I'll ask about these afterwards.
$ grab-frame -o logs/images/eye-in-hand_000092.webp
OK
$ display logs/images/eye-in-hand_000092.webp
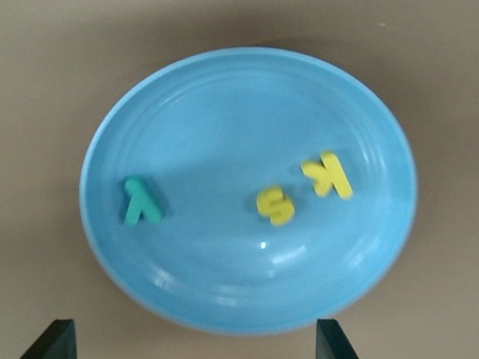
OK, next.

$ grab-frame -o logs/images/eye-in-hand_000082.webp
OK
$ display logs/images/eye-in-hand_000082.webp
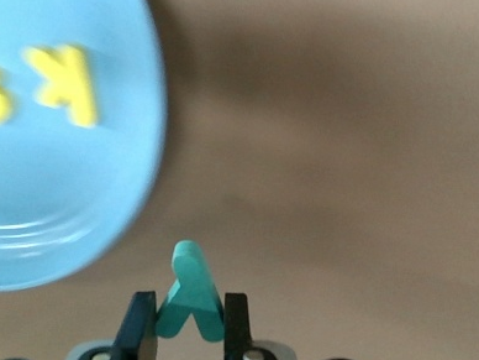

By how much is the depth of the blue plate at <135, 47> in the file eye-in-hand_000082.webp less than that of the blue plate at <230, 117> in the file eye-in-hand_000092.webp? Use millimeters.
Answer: 65 mm
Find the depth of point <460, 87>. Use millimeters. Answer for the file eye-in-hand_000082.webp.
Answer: roughly 182 mm
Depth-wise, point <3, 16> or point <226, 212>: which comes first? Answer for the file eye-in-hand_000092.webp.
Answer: point <3, 16>
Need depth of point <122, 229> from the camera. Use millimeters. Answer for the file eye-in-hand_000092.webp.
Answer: roughly 257 mm
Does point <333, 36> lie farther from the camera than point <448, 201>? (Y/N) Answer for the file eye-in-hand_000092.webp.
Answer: N
